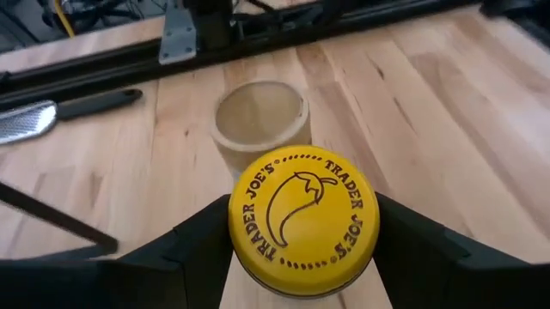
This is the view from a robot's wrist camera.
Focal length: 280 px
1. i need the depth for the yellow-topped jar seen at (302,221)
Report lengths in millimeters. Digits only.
84
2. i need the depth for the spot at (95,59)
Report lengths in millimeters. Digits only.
411
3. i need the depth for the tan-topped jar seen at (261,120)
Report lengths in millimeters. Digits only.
159
